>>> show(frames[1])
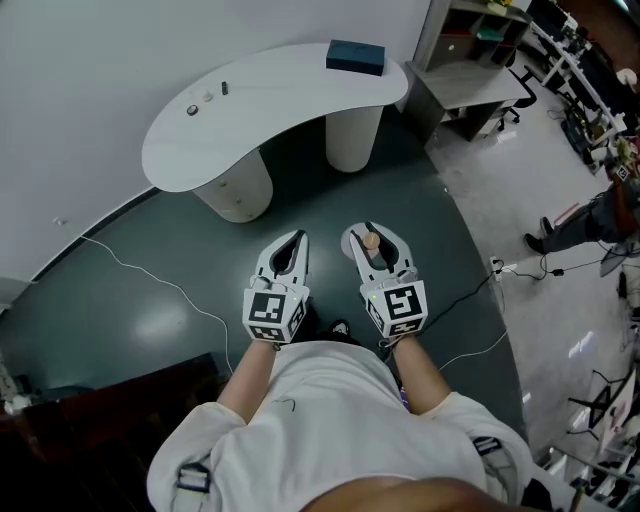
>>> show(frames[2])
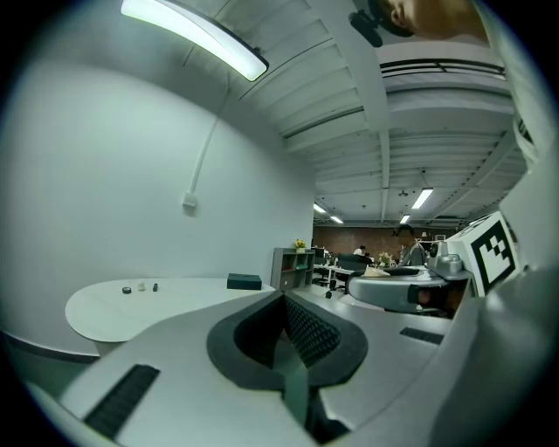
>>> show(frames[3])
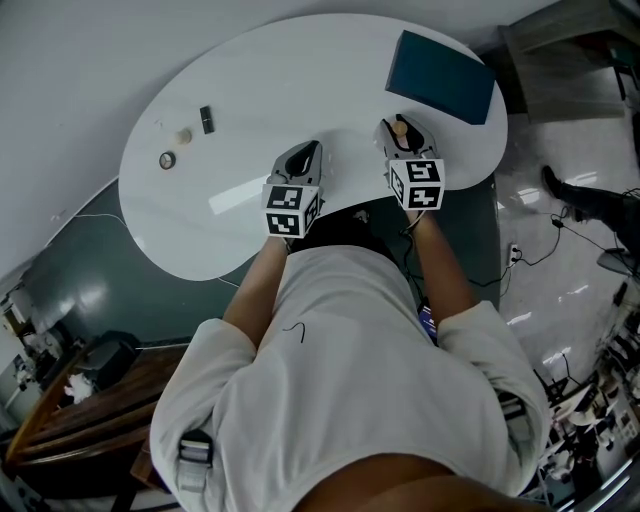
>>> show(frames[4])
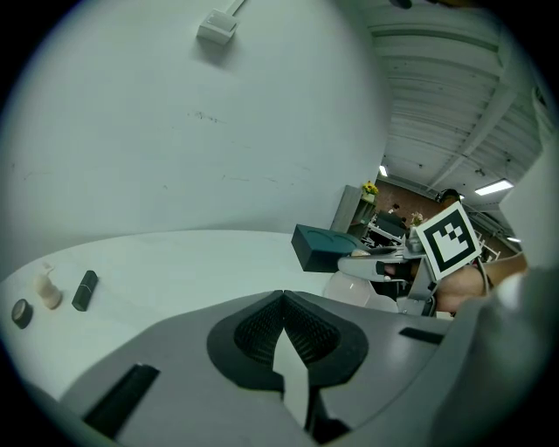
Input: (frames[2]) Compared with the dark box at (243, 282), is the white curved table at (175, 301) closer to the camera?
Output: yes
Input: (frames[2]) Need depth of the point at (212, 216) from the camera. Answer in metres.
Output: 1.02
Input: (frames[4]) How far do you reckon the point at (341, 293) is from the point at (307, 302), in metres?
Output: 0.15
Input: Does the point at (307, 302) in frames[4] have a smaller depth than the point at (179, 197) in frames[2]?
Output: yes
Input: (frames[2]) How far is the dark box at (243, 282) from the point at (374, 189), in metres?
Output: 3.22
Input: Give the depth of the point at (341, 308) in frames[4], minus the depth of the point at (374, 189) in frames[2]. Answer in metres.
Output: -2.55
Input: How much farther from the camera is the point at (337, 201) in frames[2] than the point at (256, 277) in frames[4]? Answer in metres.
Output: 3.51
